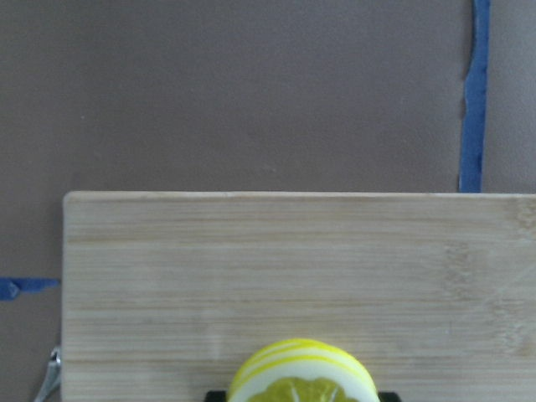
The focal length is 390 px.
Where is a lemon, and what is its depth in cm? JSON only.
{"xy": [301, 372], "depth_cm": 12.8}
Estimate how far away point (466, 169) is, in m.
0.172
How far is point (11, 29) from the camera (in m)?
0.168
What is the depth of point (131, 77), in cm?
16.9
